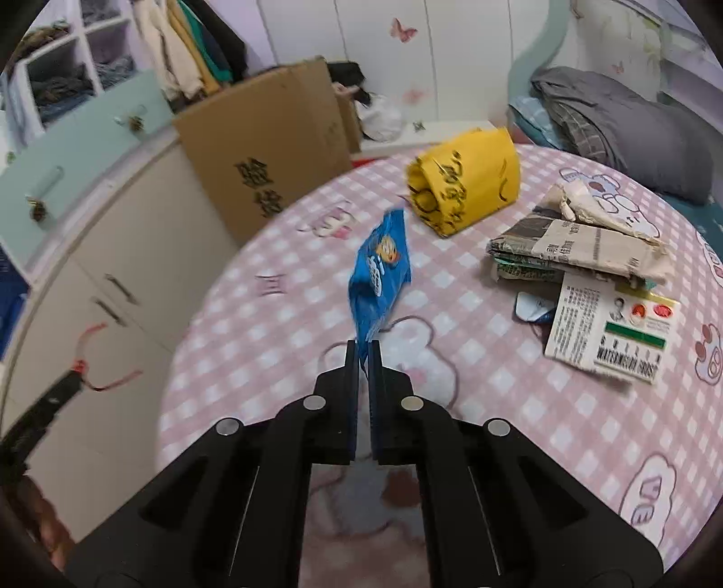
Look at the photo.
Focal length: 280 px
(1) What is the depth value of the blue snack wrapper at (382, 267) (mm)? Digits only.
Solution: 149
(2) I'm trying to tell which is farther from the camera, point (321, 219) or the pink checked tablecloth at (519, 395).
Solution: point (321, 219)
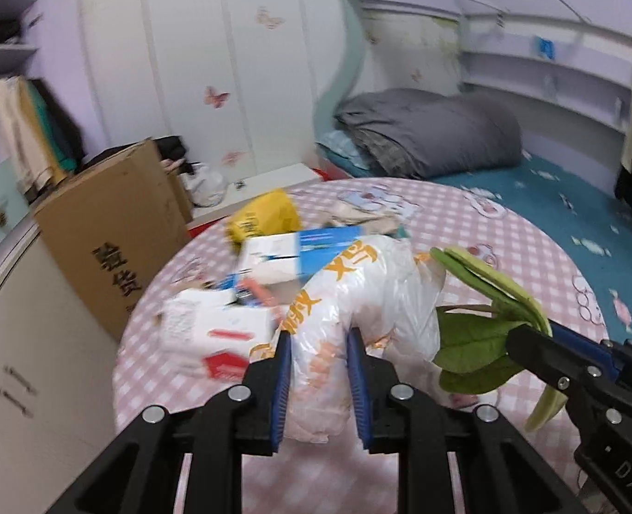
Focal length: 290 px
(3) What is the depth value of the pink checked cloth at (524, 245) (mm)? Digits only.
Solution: 293
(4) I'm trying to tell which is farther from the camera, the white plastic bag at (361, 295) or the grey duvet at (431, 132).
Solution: grey duvet
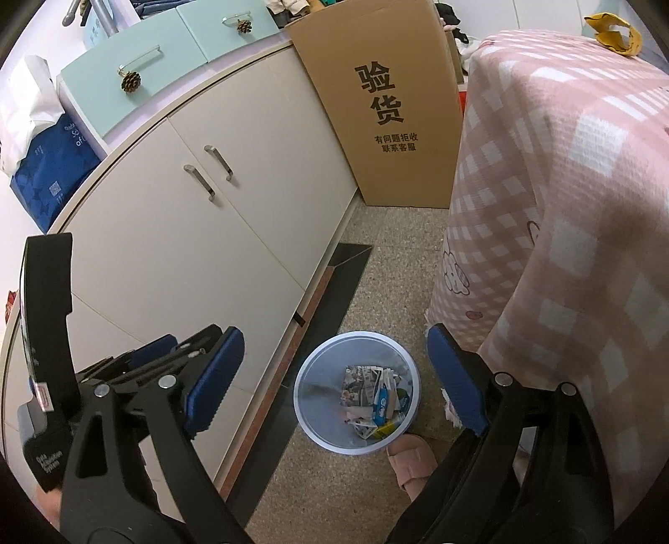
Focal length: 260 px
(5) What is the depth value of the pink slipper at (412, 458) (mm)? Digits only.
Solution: 448
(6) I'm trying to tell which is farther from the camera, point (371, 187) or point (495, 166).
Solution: point (371, 187)
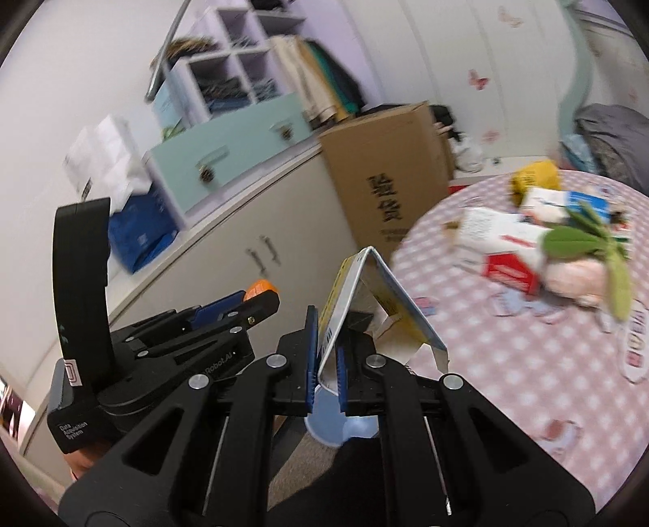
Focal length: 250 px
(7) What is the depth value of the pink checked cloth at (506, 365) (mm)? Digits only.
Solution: 147
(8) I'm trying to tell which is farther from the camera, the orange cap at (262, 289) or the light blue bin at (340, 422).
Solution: light blue bin
